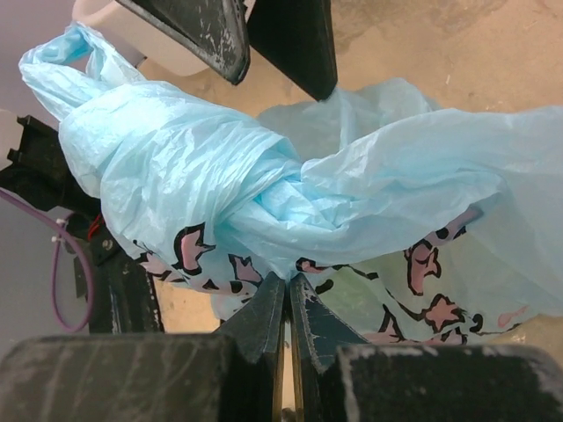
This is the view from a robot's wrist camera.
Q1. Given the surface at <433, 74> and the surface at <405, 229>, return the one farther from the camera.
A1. The surface at <433, 74>

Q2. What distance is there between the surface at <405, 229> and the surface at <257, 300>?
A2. 5.4 centimetres

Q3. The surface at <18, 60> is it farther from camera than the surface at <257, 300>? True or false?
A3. True

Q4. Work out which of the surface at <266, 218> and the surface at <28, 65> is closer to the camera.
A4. The surface at <266, 218>

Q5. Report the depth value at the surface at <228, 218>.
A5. 11.7 centimetres

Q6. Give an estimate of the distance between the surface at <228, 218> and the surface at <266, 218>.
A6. 1.2 centimetres

